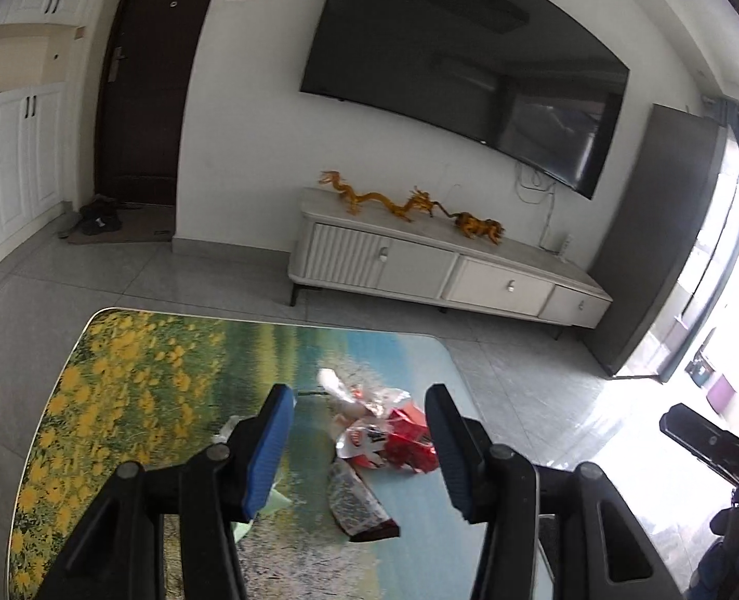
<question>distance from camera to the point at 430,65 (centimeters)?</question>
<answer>about 99.0 cm</answer>
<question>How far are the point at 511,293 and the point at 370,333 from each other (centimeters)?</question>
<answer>about 112.9 cm</answer>
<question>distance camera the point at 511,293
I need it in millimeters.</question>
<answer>about 1411 mm</answer>
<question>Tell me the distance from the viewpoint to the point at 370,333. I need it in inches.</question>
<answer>about 20.0 in</answer>
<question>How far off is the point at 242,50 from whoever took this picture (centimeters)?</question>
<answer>about 89.7 cm</answer>
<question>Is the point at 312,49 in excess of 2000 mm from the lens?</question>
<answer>nope</answer>
